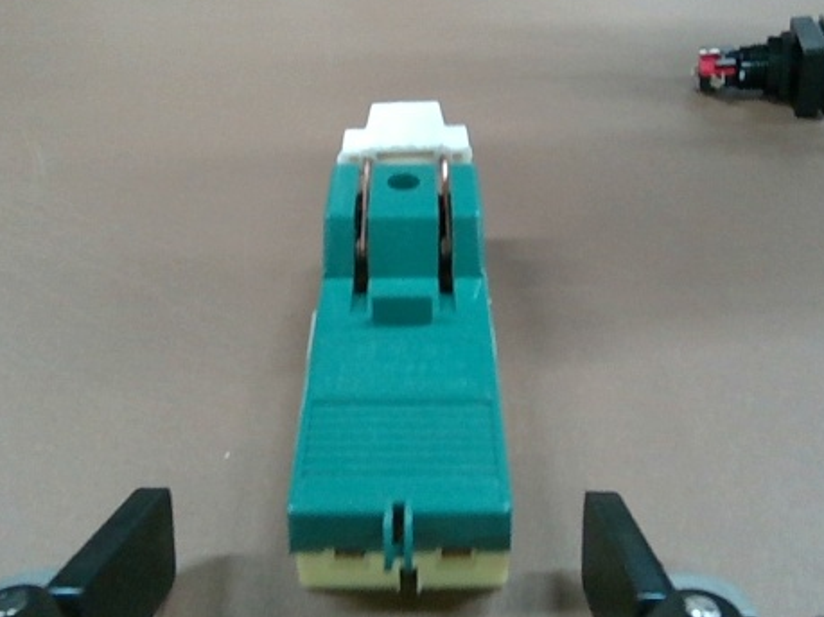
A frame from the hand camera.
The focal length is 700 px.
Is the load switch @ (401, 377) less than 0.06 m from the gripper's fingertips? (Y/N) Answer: Y.
